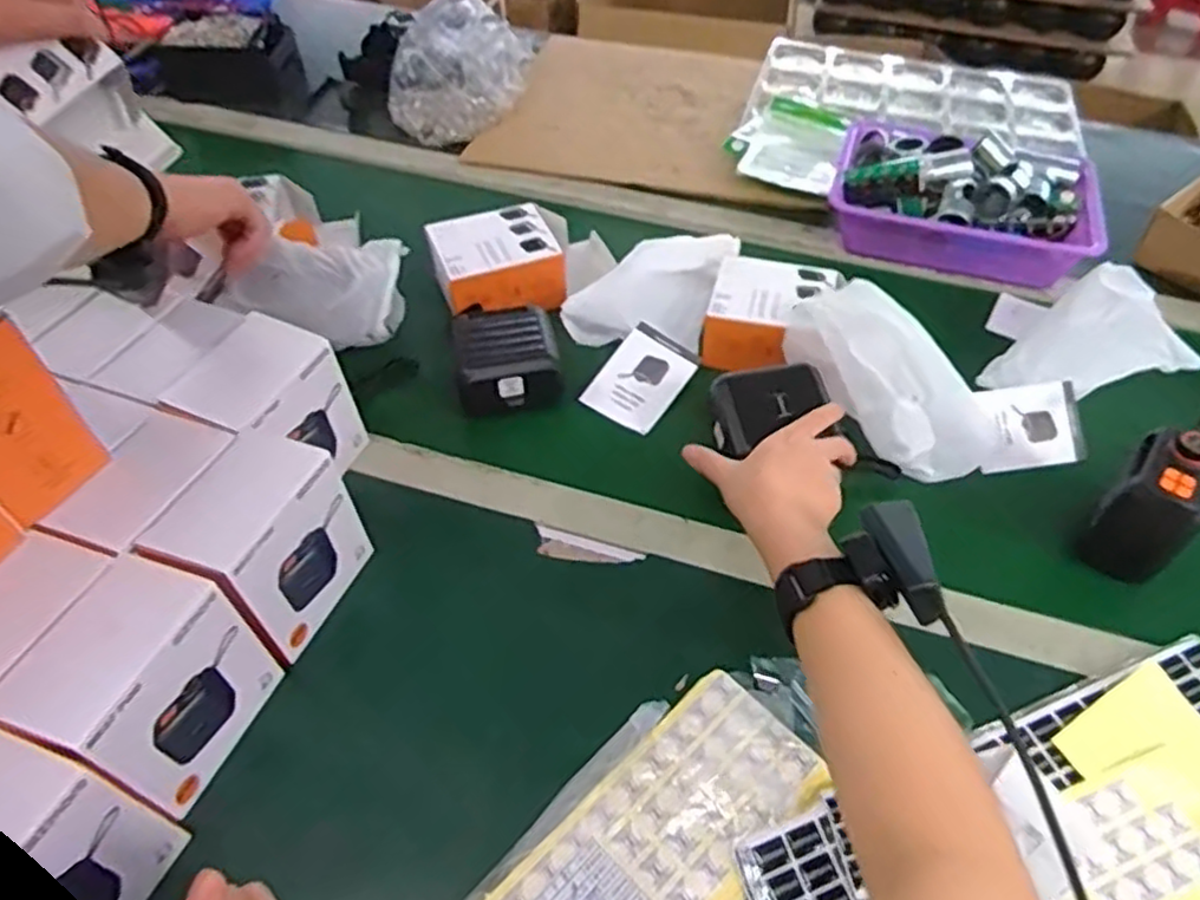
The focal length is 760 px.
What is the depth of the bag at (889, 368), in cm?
64.9
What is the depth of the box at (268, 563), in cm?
49.7
